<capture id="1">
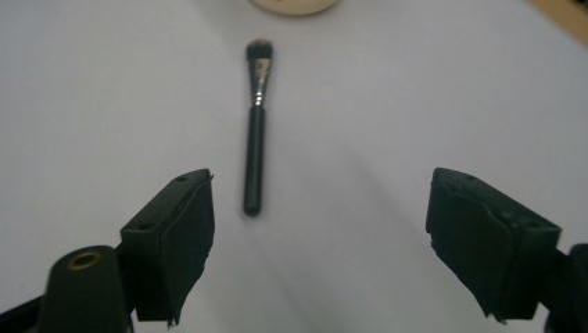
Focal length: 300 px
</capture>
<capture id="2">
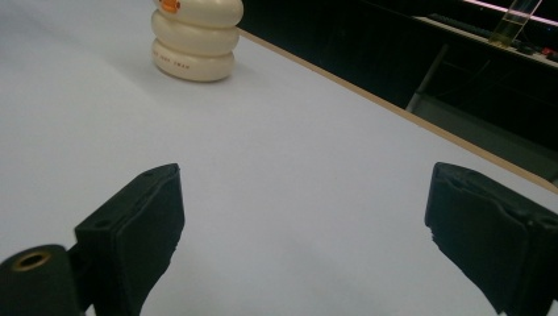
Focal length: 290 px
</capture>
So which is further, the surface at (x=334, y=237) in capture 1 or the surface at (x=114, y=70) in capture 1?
the surface at (x=114, y=70) in capture 1
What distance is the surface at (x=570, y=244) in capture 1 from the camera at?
roughly 199 mm
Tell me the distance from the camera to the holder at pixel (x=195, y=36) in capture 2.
roughly 313 mm
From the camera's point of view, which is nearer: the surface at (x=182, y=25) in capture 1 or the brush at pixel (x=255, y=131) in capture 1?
the brush at pixel (x=255, y=131) in capture 1
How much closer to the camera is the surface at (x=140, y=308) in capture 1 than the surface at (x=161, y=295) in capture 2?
77 mm
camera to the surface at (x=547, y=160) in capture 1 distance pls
roughly 224 mm
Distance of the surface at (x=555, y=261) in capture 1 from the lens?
roughly 64 mm
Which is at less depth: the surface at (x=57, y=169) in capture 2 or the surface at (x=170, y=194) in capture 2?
the surface at (x=170, y=194) in capture 2
